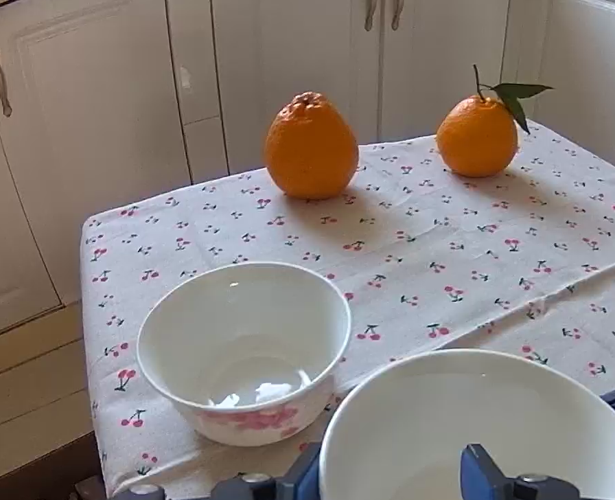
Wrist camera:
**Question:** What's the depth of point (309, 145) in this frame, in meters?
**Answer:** approx. 0.418 m

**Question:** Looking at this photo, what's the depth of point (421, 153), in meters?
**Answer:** approx. 0.536 m

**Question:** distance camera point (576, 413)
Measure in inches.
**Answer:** approx. 6.2 in

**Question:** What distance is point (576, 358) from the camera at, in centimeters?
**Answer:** approx. 28.1 cm

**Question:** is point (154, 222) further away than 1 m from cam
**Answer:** no

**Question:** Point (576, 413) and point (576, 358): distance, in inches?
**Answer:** approx. 5.6 in

